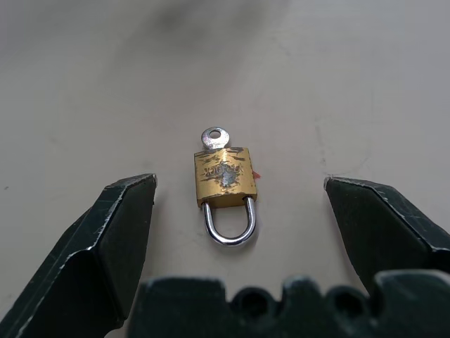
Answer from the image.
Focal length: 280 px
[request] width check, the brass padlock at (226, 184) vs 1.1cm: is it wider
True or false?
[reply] true
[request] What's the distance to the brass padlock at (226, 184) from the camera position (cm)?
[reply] about 10.6cm
